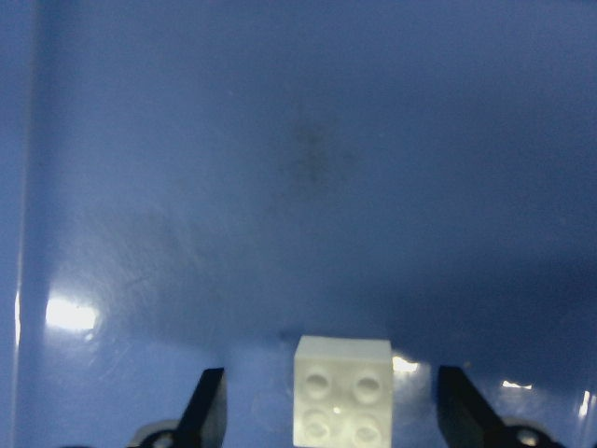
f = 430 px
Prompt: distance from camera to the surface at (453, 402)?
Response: 133 mm

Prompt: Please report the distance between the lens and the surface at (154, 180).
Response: 177 mm

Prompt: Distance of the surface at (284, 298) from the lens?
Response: 176 mm

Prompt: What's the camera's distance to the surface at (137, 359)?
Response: 186 mm

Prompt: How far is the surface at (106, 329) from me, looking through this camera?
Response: 186 mm

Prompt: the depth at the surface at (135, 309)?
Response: 183 mm

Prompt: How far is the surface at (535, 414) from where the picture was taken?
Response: 171 mm

